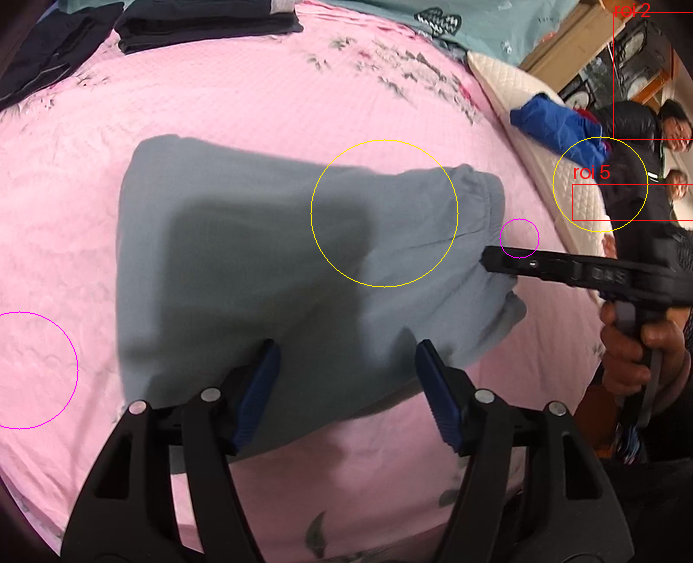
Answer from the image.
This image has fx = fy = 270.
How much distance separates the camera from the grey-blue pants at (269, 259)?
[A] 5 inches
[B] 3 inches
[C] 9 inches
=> [A] 5 inches
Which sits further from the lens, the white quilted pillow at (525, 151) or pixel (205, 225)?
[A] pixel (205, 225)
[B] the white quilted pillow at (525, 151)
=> [B] the white quilted pillow at (525, 151)
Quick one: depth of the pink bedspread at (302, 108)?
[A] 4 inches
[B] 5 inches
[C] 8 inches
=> [C] 8 inches
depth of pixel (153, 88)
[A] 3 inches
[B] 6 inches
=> [B] 6 inches
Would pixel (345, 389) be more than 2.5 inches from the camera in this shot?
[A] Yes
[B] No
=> [A] Yes
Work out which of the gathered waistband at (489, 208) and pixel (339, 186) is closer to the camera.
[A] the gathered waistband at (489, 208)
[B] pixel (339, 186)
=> [B] pixel (339, 186)
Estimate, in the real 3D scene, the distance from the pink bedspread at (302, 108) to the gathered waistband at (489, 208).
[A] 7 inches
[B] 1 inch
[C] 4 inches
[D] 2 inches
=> [A] 7 inches
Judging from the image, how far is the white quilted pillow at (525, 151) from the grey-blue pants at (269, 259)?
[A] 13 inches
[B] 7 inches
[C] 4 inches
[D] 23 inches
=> [D] 23 inches
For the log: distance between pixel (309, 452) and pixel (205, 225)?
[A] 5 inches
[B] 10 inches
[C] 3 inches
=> [A] 5 inches
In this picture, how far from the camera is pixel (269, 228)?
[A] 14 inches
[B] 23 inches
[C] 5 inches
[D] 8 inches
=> [C] 5 inches
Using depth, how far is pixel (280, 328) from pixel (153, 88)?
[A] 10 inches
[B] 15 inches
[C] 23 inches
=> [A] 10 inches
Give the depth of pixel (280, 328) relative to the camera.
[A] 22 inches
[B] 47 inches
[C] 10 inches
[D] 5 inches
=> [D] 5 inches
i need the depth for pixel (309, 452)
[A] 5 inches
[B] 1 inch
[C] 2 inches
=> [A] 5 inches
